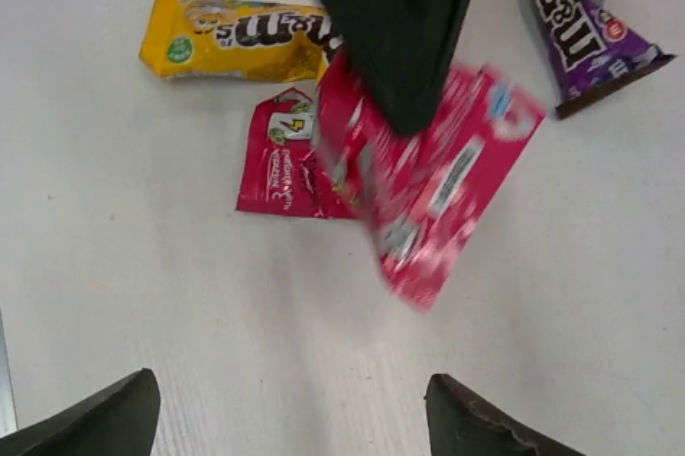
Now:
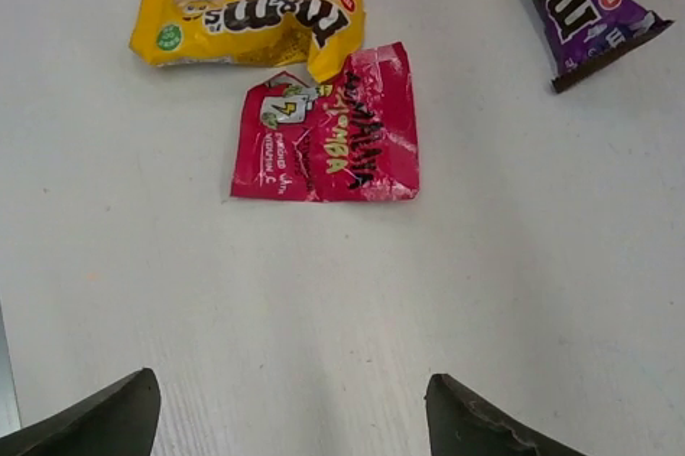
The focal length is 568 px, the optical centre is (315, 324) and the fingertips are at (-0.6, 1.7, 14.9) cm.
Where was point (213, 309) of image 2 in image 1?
[215, 321]
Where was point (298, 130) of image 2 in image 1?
[305, 147]
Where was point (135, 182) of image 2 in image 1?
[140, 192]
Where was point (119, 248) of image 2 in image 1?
[122, 257]
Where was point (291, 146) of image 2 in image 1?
[297, 162]
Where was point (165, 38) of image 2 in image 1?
[176, 50]
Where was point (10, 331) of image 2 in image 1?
[9, 336]
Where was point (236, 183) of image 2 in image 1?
[242, 198]
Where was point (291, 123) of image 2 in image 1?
[298, 140]
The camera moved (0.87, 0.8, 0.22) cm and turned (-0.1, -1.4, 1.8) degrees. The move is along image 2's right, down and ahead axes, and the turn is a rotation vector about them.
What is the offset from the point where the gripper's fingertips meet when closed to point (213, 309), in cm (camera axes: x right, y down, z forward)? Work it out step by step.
Match in image 1: (215, 321)
Lens distortion: small
With the camera's turn undone = (215, 321) rotated by (0.1, 1.4, -1.8) degrees = (229, 323)
Parallax in x = 229 - 213 = 16 px
Pixels from centre = 229 - 315 = -86 px
Depth = (focal length · move right - pixels from centre · move ahead) / parallax = (568 · 0.87 - (-86) · 0.22) / 16 = (494.16 - (-18.92)) / 16 = 513.08 / 16 = 32.1 cm
Right of the camera = (x - centre x) · depth / focal length = (213 - 315) · 32.1 / 568 = -5.8 cm
Down from the camera = (y - centre y) · depth / focal length = (309 - 324) · 32.1 / 568 = -0.8 cm
Offset = (right, down, depth) - fingertips = (-5.8, -0.8, 32.1) - (-0.6, 1.7, 14.9) = (-5.2, -2.5, 17.2) cm
Between the fingers? no
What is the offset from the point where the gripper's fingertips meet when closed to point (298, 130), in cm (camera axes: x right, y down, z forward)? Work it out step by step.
Match in image 1: (305, 147)
Lens distortion: small
With the camera's turn undone = (305, 147) rotated by (0.1, 1.4, -1.8) degrees = (313, 146)
Parallax in y = 146 - 130 = 16 px
Pixels from centre = 146 - 324 = -178 px
Depth = (focal length · move down - pixels from centre · move ahead) / parallax = (568 · 0.8 - (-178) · 0.22) / 16 = (454.4 - (-39.16)) / 16 = 493.56 / 16 = 30.8 cm
Right of the camera = (x - centre x) · depth / focal length = (298 - 315) · 30.8 / 568 = -0.9 cm
Down from the camera = (y - centre y) · depth / focal length = (130 - 324) · 30.8 / 568 = -10.5 cm
Offset = (right, down, depth) - fingertips = (-0.9, -10.5, 30.8) - (-0.6, 1.7, 14.9) = (-0.3, -12.2, 15.9) cm
Between the fingers? no
